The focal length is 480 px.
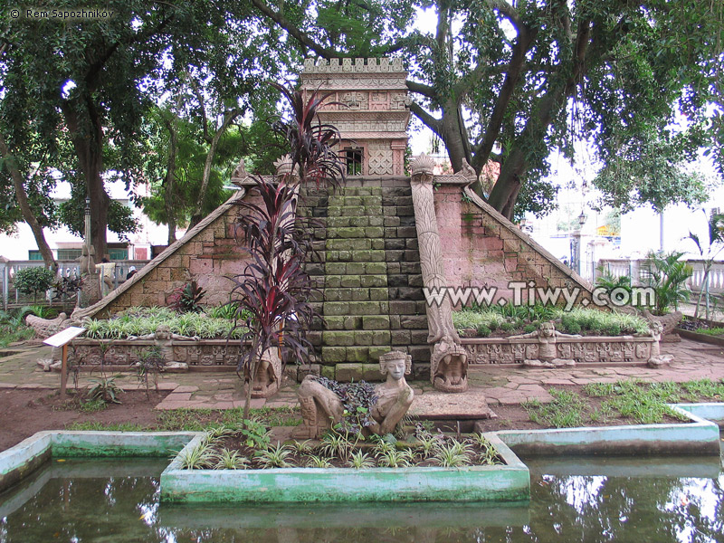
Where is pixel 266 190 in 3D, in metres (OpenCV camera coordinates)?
(-0.80, -0.68, 3.98)

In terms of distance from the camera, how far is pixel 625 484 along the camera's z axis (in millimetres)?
3561

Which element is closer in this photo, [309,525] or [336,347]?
[309,525]

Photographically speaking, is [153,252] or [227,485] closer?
[227,485]

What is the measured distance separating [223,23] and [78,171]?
5.49 m

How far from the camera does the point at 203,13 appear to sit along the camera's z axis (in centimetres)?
1170

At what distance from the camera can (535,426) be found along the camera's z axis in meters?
4.30

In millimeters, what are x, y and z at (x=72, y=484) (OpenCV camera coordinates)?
(-2163, 1595, 3562)

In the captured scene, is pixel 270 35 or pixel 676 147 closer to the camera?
pixel 676 147

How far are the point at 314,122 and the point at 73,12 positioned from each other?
4953 millimetres

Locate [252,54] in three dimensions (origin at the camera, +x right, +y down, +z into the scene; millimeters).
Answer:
(-2982, -5878, 12914)

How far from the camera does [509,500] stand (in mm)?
3271

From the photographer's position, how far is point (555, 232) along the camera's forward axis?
158 ft

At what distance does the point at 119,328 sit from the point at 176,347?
0.91 meters

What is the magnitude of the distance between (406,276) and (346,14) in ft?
32.9

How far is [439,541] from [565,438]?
5.67 feet

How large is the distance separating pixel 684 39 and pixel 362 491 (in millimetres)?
8009

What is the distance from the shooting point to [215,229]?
8.47 m

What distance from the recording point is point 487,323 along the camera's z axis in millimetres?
6984

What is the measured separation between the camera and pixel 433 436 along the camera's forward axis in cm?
383

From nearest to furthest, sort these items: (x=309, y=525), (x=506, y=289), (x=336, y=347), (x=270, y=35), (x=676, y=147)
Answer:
(x=309, y=525), (x=336, y=347), (x=506, y=289), (x=676, y=147), (x=270, y=35)

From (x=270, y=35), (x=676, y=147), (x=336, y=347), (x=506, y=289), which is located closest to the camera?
(x=336, y=347)

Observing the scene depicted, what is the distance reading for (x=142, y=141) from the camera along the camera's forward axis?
13.2m
